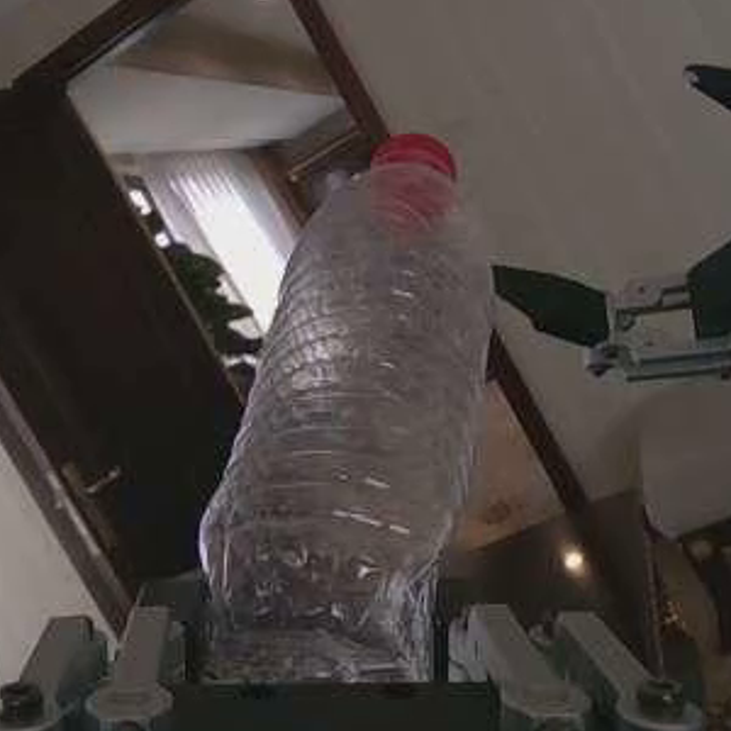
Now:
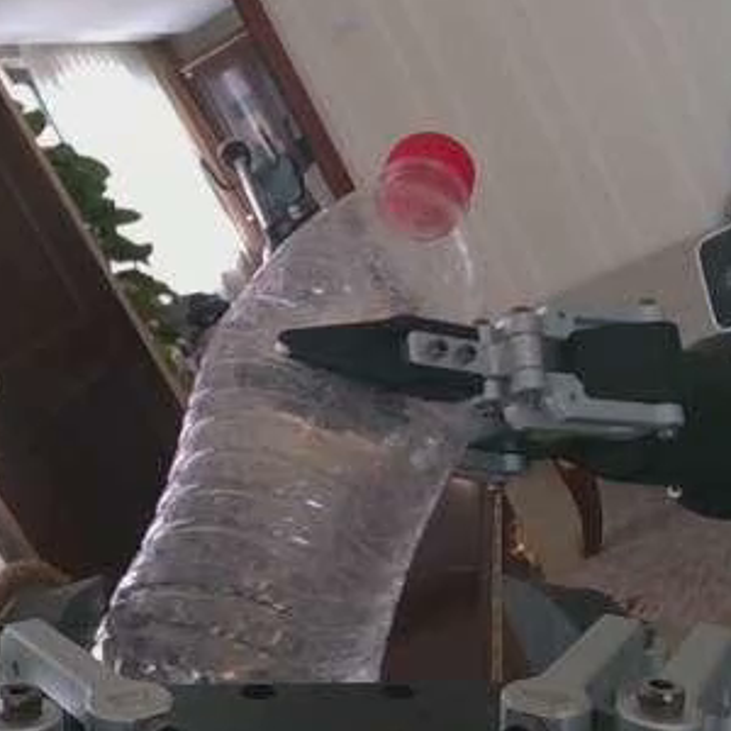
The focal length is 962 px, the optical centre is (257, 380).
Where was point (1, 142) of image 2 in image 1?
[123, 241]
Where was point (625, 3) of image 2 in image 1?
out of view
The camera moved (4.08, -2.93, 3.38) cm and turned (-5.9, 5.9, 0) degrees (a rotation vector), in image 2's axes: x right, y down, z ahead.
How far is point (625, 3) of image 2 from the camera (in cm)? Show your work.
Match in image 1: out of view, so can't triangulate
Estimated depth: about 227.1 cm
